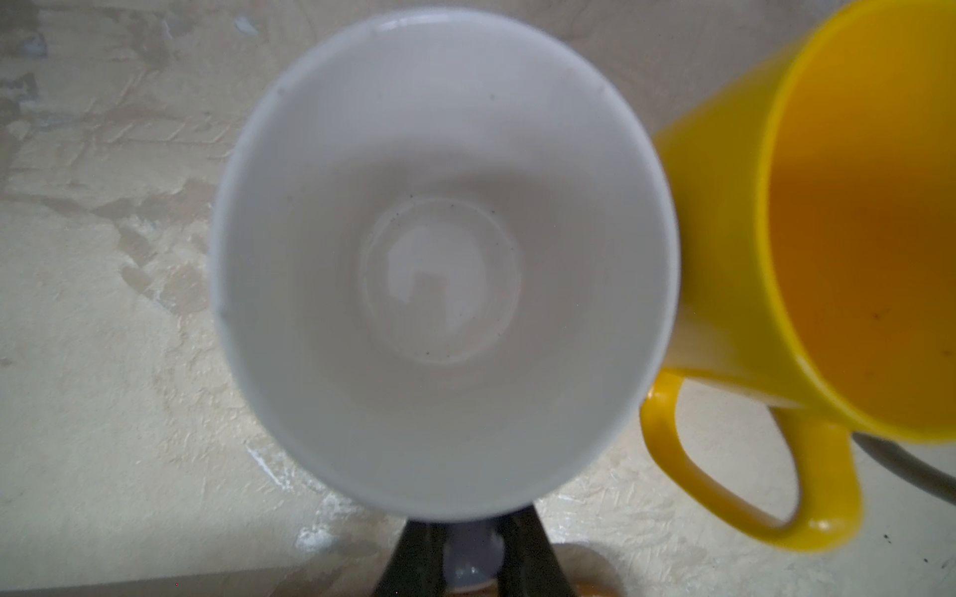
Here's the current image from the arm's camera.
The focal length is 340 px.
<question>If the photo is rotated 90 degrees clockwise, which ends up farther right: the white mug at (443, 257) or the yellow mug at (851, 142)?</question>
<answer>The yellow mug</answer>
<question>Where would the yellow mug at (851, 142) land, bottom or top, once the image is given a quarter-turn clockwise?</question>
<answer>Bottom</answer>
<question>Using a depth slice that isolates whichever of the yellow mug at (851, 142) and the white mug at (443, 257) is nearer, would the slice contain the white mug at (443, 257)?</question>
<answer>No</answer>
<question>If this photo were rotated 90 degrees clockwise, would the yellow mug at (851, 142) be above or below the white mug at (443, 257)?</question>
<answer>Below</answer>
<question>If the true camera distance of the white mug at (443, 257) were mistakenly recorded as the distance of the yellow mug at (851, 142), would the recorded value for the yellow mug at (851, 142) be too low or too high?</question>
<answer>Too high</answer>
